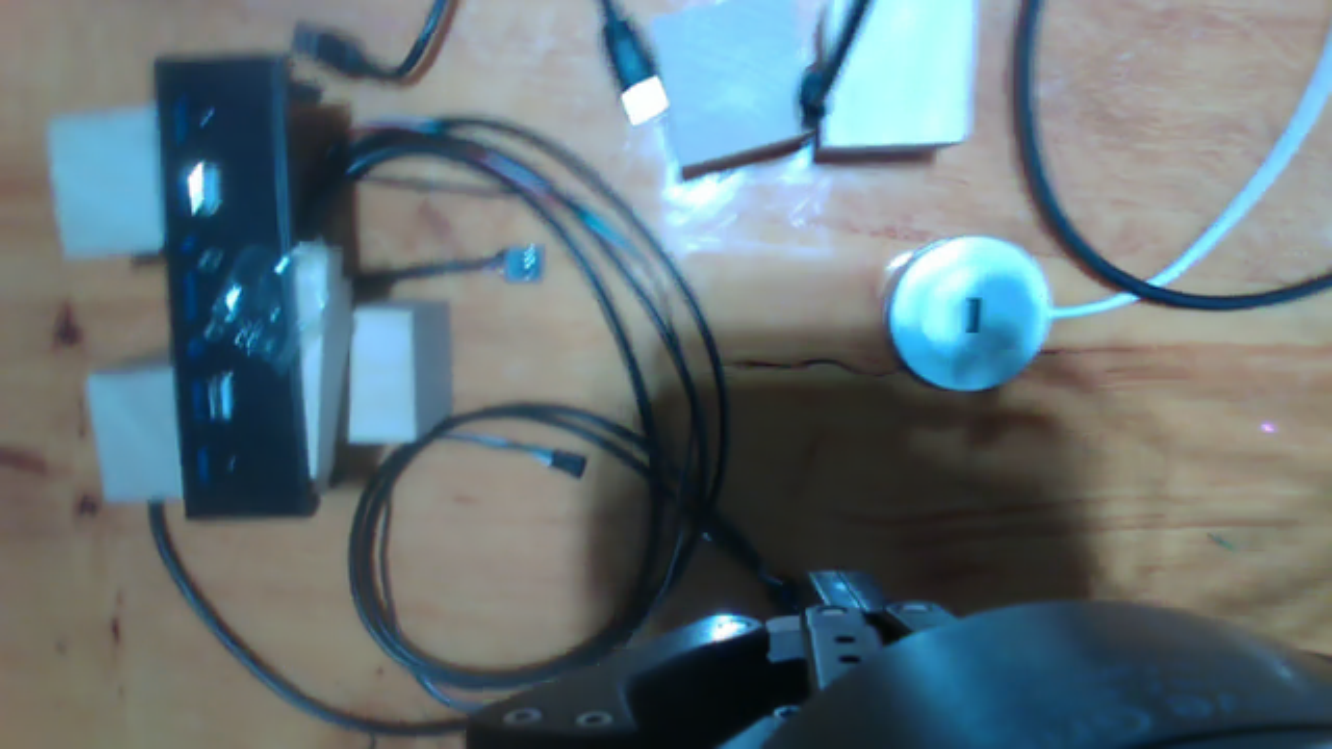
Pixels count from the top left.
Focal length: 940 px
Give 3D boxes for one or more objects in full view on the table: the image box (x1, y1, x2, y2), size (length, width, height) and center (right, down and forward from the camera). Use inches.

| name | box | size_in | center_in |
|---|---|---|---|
| white block | [350, 302, 452, 445] | [2.0, 1.1, 2.0] | [-3.9, -0.2, 14.5] |

